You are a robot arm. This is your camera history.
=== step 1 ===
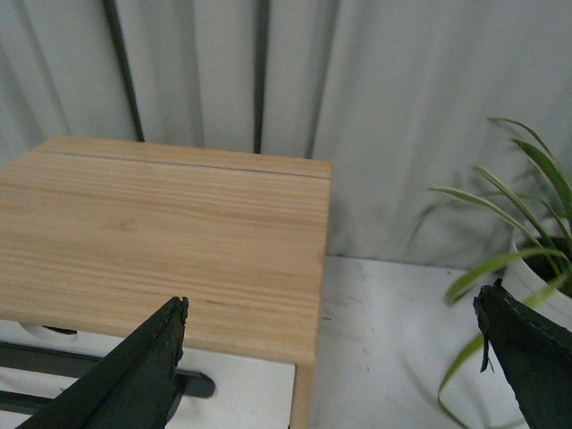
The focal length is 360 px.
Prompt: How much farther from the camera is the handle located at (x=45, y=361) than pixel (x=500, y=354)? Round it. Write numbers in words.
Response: Six inches.

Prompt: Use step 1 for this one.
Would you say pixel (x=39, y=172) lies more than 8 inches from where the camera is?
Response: Yes.

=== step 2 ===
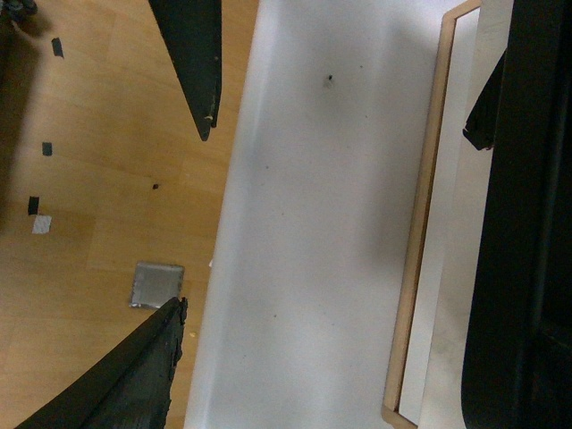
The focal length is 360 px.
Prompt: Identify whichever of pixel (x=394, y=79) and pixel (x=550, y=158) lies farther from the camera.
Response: Pixel (x=394, y=79).

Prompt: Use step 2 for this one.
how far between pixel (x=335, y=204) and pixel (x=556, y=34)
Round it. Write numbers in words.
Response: Eight inches.

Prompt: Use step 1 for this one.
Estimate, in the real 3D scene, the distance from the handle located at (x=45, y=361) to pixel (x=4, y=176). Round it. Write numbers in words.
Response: Nine inches.

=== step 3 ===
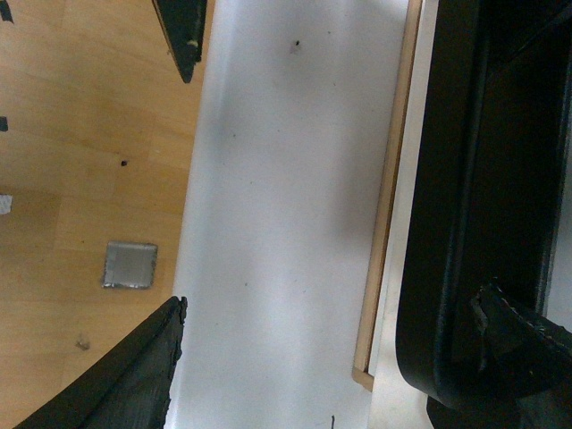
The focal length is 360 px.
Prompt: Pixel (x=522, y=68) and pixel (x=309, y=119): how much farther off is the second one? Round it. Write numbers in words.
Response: Seven inches.

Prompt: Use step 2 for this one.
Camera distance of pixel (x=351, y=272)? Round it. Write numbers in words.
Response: Eleven inches.

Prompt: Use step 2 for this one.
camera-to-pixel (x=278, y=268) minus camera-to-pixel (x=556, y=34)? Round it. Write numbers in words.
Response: Seven inches.

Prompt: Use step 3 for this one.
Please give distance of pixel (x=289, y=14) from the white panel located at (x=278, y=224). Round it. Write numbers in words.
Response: Six inches.

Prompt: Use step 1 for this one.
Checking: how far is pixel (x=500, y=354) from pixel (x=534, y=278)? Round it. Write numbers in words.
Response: Fifteen inches.

